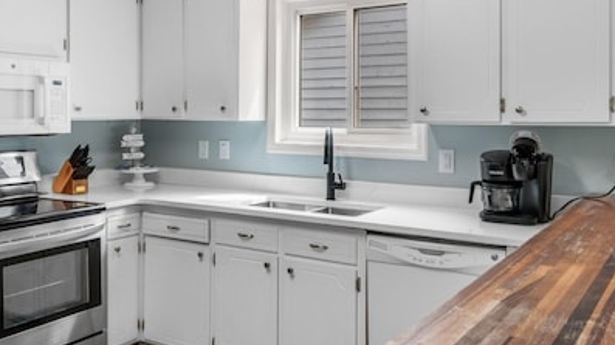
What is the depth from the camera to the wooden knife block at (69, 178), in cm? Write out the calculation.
Opposite edges: (51, 184), (87, 184)
True size parallel to the image plane ~ 20.9 cm
Size in pixels = 87 - 51 = 36 px
Focal length ~ 630 px
Depth = focal length * true size / size in pixels = 630 * 20.9 / 36 = 365.8 cm
